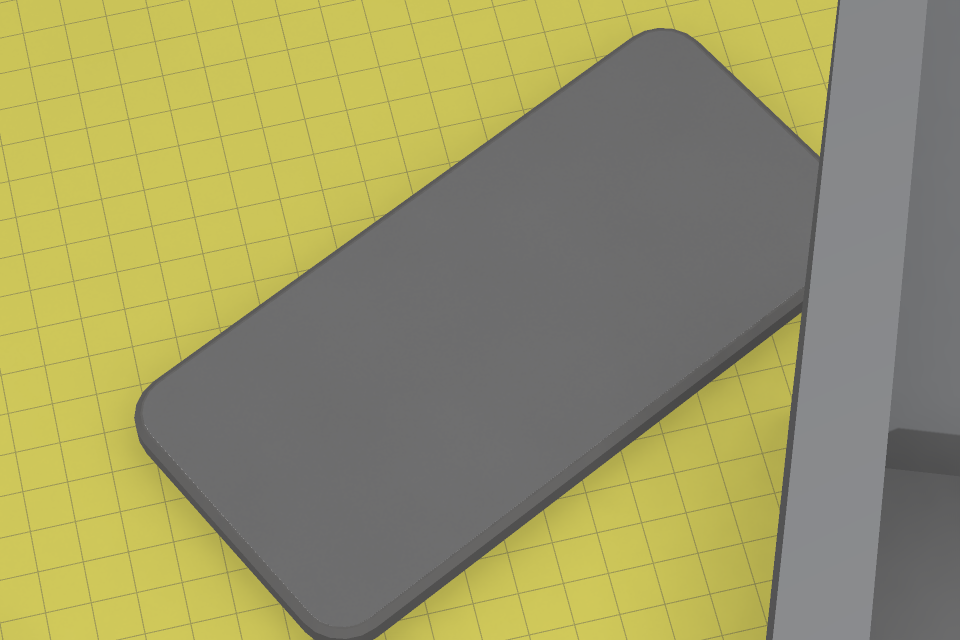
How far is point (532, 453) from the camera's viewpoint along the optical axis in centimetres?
72.7

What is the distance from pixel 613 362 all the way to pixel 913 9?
0.731ft

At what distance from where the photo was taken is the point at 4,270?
2.500 ft

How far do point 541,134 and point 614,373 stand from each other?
0.063m

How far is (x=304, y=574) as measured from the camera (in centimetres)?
71.4

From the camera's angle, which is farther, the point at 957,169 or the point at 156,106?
the point at 156,106

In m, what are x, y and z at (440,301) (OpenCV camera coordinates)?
(-0.009, -0.004, 0.746)

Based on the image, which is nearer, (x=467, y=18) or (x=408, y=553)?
(x=408, y=553)

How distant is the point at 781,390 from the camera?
742mm

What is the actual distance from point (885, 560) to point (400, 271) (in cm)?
12.4

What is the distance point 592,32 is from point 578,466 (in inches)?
4.60

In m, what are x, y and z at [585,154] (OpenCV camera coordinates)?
(0.024, -0.037, 0.763)

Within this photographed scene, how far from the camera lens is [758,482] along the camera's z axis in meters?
0.731

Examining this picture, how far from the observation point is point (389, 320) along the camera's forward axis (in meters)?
0.744

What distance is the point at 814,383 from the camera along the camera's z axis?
494mm

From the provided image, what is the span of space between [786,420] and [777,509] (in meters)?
0.022

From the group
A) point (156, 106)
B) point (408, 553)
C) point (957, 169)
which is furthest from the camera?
point (156, 106)

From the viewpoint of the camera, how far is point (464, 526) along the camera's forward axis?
719mm

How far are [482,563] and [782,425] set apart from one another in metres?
0.073

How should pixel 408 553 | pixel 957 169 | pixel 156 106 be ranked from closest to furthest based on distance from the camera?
pixel 957 169, pixel 408 553, pixel 156 106

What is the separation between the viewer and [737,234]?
2.467 ft

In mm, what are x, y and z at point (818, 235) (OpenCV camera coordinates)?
(50, -13, 506)

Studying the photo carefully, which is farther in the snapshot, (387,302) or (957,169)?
(387,302)
